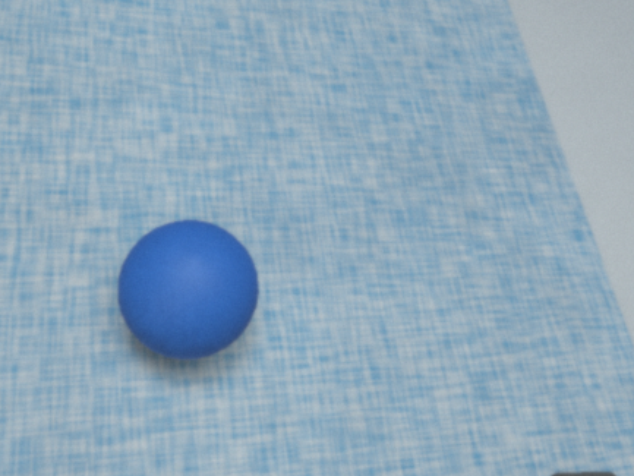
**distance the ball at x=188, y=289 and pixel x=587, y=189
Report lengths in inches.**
61 in

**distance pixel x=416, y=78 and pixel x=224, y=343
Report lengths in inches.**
7 in

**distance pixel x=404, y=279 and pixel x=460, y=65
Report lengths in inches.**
5 in

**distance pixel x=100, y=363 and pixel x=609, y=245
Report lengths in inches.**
59 in

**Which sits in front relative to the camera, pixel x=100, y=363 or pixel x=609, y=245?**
Pixel x=100, y=363

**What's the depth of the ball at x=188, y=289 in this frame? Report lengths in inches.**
8 in

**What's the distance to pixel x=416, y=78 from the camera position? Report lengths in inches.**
13 in

